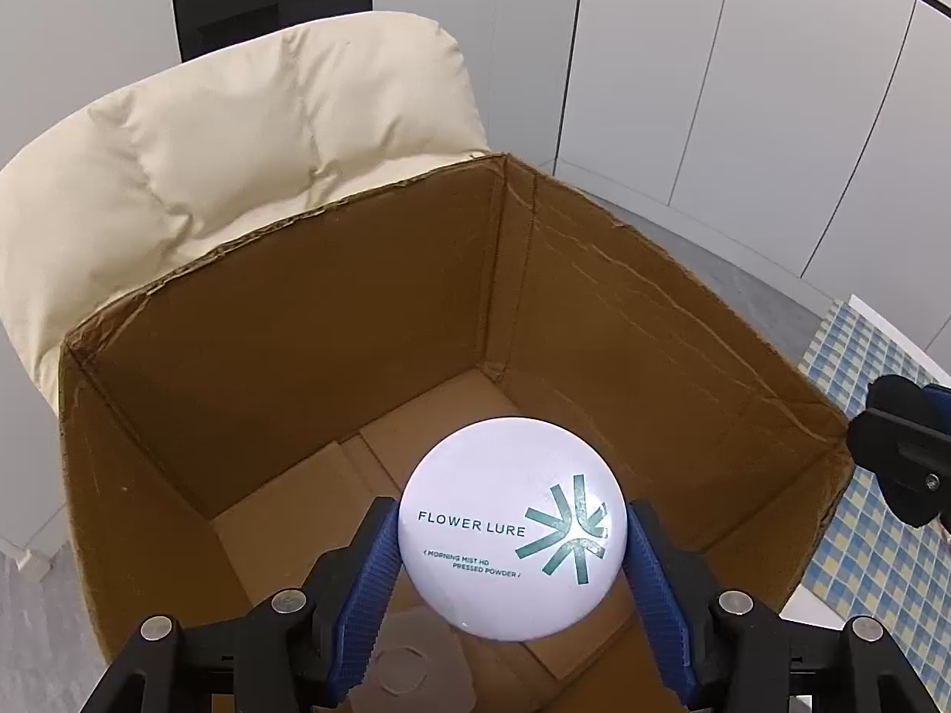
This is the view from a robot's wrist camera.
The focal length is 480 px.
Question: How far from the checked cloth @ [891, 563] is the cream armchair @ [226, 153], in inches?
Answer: The distance is about 27.4in.

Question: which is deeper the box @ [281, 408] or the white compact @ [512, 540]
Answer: My answer is the box.

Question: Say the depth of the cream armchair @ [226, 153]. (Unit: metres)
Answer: 0.326m or so.

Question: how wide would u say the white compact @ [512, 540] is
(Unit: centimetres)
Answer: I'd put it at 5.6cm.

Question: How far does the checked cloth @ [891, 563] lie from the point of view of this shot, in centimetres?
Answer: Its depth is about 30.3cm.

